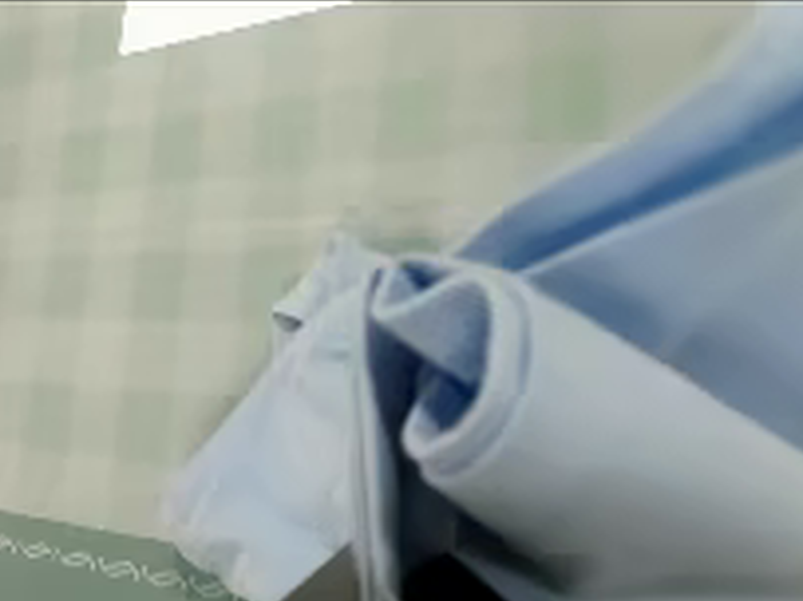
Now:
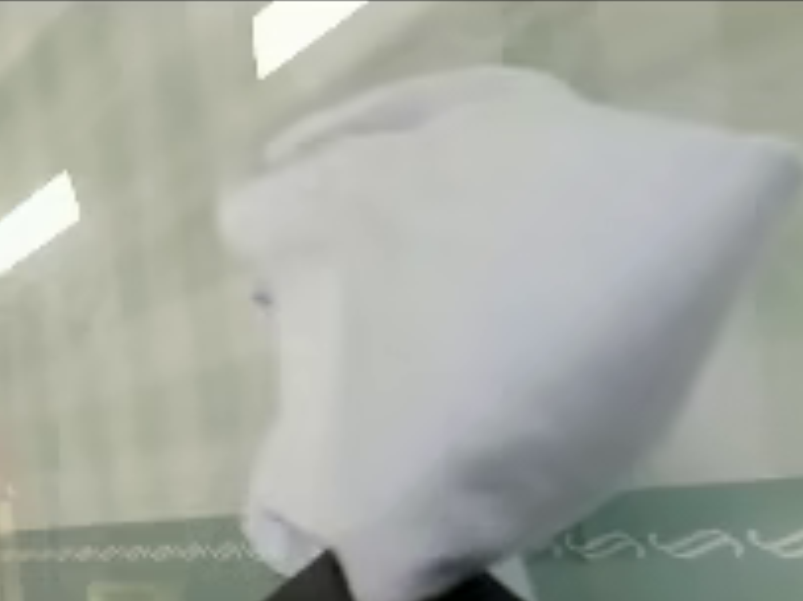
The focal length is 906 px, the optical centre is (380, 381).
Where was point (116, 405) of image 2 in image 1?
[101, 401]
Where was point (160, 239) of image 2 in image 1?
[215, 251]
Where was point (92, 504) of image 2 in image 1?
[33, 495]
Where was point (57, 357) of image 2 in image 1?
[24, 329]
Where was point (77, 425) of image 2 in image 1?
[33, 407]
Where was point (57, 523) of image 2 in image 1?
out of view
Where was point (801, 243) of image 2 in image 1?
out of view
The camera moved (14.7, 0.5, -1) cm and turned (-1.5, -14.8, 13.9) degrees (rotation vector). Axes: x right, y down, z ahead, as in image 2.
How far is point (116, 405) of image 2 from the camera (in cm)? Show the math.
Same point in image 1: (101, 401)
Lens distortion: small
With the camera's turn undone = (101, 401) rotated by (1.5, 14.8, -13.9) degrees = (351, 413)
Parallax in x = 351 - 116 = 235 px
Pixels from centre = 351 - 380 = -29 px
Depth = (focal length * move right - pixels from centre * move ahead) / parallax = (906 * 14.7 - (-29) * (-1)) / 235 = (13318.2 - 29) / 235 = 13289.2 / 235 = 56.5 cm
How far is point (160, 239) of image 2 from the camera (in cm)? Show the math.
Same point in image 1: (215, 251)
Lens distortion: small
With the camera's turn undone = (215, 251) rotated by (1.5, 14.8, -13.9) degrees = (420, 244)
Parallax in x = 420 - 160 = 260 px
Pixels from centre = 420 - 380 = 40 px
Depth = (focal length * move right - pixels from centre * move ahead) / parallax = (906 * 14.7 - 40 * (-1)) / 260 = (13318.2 - (-40)) / 260 = 13358.2 / 260 = 51.4 cm
